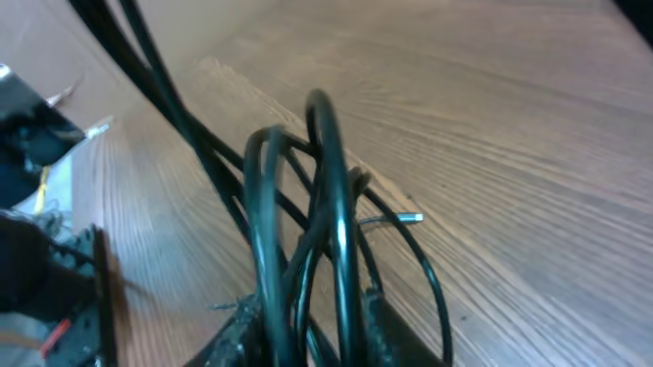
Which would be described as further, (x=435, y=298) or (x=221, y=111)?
(x=221, y=111)

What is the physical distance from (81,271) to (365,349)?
1.654 feet

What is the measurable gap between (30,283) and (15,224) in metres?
0.064

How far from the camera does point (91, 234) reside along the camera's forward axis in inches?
19.84

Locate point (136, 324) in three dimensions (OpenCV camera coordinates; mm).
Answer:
(-224, 171, 393)

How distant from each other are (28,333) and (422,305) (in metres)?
0.484

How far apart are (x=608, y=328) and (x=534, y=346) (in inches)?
1.99

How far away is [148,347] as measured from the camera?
0.366 metres

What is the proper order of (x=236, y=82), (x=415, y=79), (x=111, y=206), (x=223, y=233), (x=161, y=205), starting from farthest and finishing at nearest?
(x=236, y=82)
(x=111, y=206)
(x=161, y=205)
(x=415, y=79)
(x=223, y=233)

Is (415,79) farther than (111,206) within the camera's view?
No

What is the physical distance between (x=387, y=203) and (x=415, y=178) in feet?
0.145

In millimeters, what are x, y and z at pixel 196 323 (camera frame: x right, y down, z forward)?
(-140, 157, 363)

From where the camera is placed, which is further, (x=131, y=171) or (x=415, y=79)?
(x=131, y=171)

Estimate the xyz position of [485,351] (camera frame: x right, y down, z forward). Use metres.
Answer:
(0.123, 0.130, 0.251)

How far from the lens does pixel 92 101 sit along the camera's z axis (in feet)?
2.669

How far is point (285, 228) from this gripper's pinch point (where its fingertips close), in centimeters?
31.1

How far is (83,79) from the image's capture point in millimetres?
783

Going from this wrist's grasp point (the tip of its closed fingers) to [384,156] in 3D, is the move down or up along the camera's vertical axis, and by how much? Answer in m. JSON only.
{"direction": "up", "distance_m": 0.066}

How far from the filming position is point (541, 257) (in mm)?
278

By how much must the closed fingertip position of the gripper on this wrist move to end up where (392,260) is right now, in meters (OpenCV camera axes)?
(0.067, 0.043, 0.231)

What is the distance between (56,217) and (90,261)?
0.881ft

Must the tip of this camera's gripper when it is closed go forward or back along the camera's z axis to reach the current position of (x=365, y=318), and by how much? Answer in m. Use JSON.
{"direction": "back", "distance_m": 0.024}

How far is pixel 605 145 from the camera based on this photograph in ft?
1.045

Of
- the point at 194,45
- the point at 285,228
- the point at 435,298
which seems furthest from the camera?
the point at 194,45

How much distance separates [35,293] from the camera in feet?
1.188

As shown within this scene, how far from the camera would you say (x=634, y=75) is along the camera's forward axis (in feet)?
1.169

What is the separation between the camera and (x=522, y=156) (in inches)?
13.56
